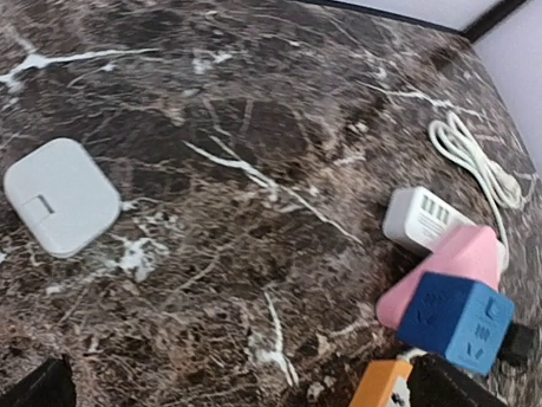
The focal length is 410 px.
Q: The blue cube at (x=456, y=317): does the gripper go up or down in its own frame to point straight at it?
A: down
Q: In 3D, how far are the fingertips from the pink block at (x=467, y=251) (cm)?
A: ~29.1 cm
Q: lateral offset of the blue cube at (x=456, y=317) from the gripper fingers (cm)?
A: 14.4 cm right
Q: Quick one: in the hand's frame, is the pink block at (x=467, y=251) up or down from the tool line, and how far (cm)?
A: 10.1 cm down
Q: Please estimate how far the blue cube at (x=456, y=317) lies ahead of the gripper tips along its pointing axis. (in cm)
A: ~11.1 cm
